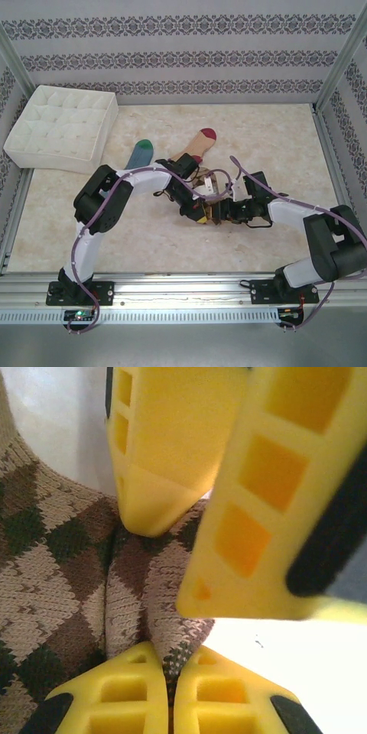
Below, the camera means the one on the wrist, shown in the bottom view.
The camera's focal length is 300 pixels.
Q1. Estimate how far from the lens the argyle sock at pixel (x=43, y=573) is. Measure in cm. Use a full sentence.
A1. The argyle sock at pixel (x=43, y=573) lies at roughly 8.6 cm from the camera.

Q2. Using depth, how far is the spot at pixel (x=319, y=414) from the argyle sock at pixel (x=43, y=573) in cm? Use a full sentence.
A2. The segment joining the spot at pixel (x=319, y=414) and the argyle sock at pixel (x=43, y=573) has a length of 7.9 cm.

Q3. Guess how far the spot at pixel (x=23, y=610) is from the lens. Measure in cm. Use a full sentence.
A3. From where the picture was taken, the spot at pixel (x=23, y=610) is about 8.1 cm away.

